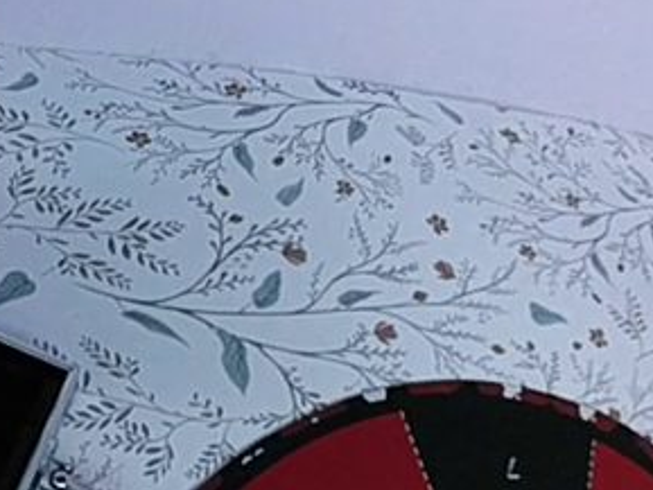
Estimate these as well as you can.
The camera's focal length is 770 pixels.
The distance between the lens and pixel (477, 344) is 0.48m.
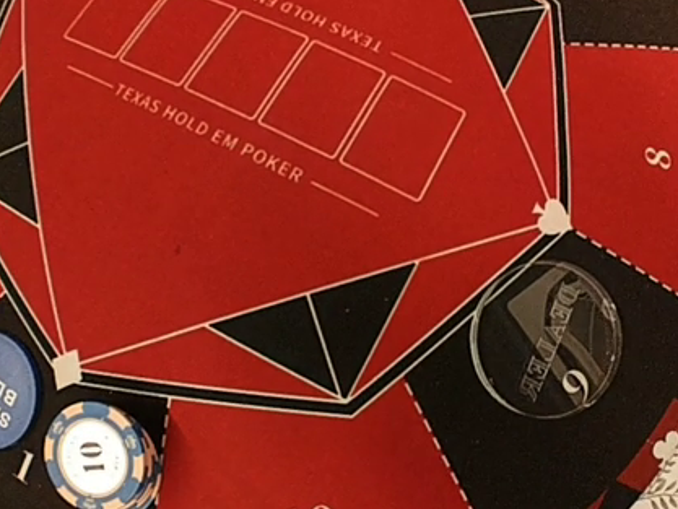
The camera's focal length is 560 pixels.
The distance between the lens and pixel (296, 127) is 0.22m.
